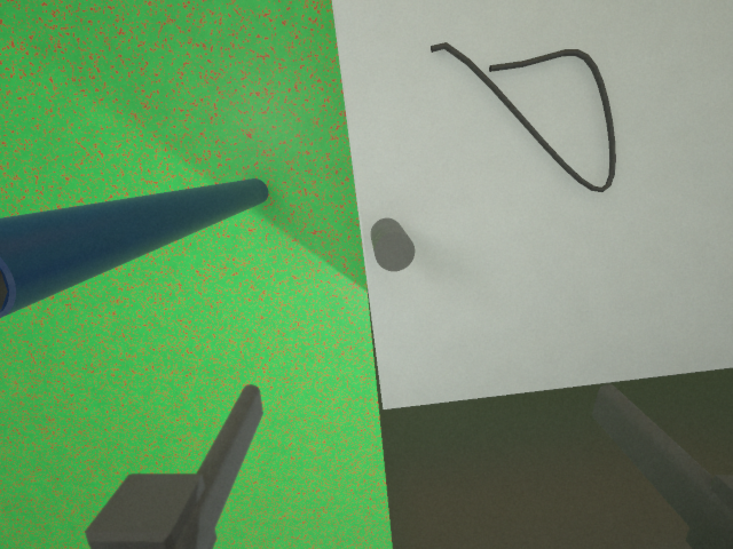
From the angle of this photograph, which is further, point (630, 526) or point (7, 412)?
point (7, 412)

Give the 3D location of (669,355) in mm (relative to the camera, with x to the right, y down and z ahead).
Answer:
(343, 91, 363)

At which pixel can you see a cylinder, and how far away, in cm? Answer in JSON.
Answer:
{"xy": [392, 245], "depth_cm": 24.1}

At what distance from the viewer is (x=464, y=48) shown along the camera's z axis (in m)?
0.258

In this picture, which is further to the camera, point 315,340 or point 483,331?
point 315,340

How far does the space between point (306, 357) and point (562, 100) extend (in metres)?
1.289

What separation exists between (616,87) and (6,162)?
1.662 m

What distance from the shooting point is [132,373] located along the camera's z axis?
1.375m

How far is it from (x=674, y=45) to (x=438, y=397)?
1.267 ft

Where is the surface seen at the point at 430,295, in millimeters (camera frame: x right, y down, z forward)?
(65, 22, 328)

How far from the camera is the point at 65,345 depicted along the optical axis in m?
1.320

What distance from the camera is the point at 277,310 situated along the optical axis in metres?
1.301

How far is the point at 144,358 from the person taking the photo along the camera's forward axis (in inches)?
53.26

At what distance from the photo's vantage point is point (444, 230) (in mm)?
306

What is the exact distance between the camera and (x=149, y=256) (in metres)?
1.210

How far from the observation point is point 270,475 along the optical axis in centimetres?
159.5

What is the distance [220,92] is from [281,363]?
3.411ft
